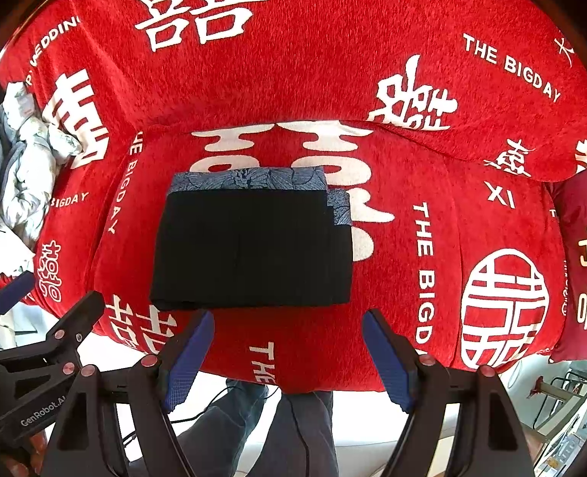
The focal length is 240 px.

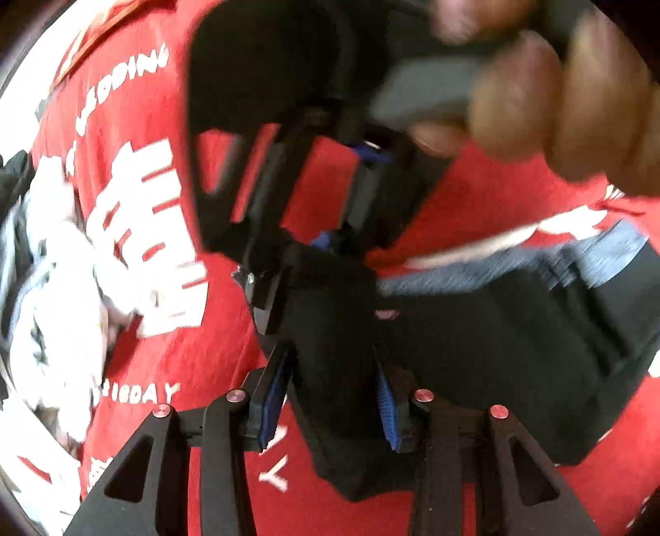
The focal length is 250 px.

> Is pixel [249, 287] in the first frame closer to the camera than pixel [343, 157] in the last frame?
No.
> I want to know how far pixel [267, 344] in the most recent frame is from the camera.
4.9 inches.
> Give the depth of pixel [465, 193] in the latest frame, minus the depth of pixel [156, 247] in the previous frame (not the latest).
-2.6 inches.
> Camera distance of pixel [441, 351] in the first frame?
12.8 inches.
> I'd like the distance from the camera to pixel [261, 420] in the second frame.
2.7 inches.
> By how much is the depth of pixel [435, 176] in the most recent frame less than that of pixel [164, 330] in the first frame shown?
9.8 inches.
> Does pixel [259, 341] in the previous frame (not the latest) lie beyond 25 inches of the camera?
No.
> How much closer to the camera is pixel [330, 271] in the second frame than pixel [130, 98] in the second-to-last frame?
10.0 inches.
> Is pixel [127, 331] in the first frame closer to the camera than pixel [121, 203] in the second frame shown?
No.
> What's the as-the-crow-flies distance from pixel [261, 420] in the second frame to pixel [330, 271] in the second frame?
2.4 inches.
